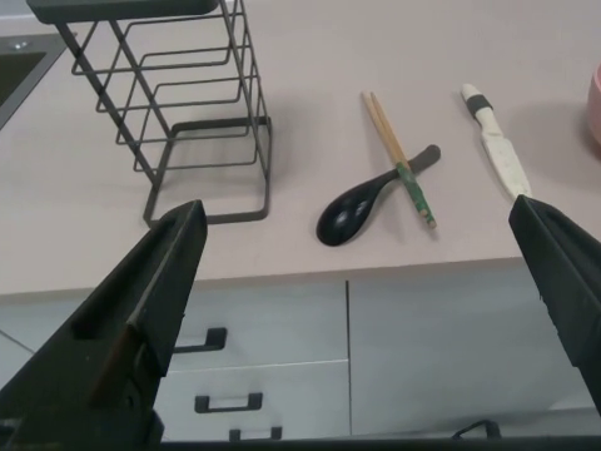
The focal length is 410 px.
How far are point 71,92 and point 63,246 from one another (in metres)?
0.272

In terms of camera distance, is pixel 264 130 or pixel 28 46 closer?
pixel 264 130

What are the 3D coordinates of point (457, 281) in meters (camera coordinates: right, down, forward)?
(0.146, 0.052, 0.371)

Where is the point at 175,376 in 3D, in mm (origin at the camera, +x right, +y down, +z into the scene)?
(-165, 200, 550)

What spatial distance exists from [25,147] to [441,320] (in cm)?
49.8

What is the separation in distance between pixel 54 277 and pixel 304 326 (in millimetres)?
233

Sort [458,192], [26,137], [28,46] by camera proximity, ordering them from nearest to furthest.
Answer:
1. [458,192]
2. [26,137]
3. [28,46]

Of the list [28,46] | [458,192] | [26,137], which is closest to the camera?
[458,192]

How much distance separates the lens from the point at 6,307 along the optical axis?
38.1cm

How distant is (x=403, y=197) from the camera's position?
1.236 ft

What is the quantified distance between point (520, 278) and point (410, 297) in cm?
10.4

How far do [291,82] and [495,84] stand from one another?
10.23 inches

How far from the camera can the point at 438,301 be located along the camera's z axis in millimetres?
399

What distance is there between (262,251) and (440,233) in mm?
153

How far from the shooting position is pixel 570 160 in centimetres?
39.6

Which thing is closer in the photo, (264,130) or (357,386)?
(264,130)

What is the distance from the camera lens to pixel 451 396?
2.257 feet

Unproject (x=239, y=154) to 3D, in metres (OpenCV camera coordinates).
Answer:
(-0.062, -0.073, 0.429)

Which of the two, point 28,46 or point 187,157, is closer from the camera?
point 187,157

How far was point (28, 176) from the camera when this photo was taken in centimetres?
43.9

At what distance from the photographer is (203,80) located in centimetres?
54.4

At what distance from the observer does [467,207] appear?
0.363 metres

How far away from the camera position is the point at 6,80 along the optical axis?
2.090ft
